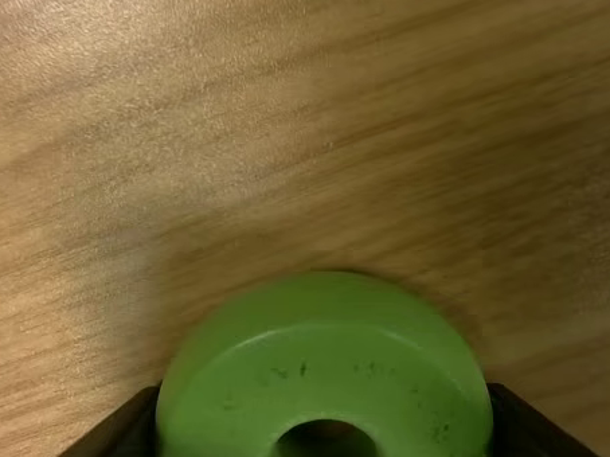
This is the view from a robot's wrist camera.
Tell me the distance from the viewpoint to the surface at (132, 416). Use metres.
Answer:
roughly 0.076 m
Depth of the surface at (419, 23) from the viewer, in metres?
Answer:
roughly 0.078 m
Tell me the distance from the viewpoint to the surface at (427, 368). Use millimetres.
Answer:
roughly 73 mm
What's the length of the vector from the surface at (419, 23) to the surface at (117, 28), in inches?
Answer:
roughly 1.8 in
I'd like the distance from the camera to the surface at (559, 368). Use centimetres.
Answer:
roughly 9.2 cm
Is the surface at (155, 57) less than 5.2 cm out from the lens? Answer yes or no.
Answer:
no
